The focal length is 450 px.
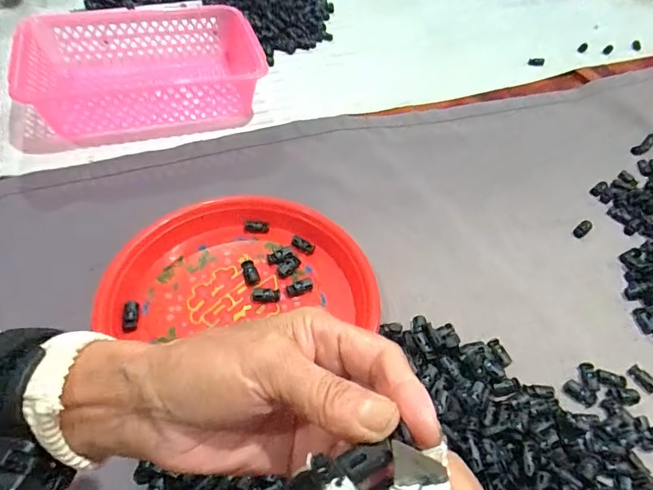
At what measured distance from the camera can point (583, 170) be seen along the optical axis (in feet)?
2.062

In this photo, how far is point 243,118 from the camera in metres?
0.649

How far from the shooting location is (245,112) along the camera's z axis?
2.111 feet

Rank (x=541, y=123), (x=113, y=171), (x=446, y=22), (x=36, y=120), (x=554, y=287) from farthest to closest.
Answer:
(x=446, y=22) > (x=541, y=123) > (x=36, y=120) > (x=113, y=171) > (x=554, y=287)

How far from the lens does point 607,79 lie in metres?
0.785

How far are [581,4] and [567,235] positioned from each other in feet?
2.446

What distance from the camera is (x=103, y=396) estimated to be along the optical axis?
0.193 metres

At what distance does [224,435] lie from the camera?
0.187m

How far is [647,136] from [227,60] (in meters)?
0.686

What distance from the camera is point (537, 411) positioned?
1.303 feet

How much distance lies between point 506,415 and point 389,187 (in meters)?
0.291

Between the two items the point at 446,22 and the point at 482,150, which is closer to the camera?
the point at 482,150

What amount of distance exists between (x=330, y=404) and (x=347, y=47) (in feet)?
2.551

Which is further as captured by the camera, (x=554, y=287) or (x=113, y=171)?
(x=113, y=171)

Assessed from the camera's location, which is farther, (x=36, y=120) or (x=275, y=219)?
(x=36, y=120)

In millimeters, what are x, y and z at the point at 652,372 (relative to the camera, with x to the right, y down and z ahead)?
(322, 126, 438)

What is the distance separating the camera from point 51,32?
2.124ft

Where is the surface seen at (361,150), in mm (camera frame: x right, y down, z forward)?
(48, -132, 620)

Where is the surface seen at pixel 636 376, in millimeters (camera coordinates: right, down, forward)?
(302, 128, 432)

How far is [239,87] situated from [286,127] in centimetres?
8.2

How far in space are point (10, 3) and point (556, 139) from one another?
0.979m

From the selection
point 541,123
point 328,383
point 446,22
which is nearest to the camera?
point 328,383

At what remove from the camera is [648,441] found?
0.388 meters
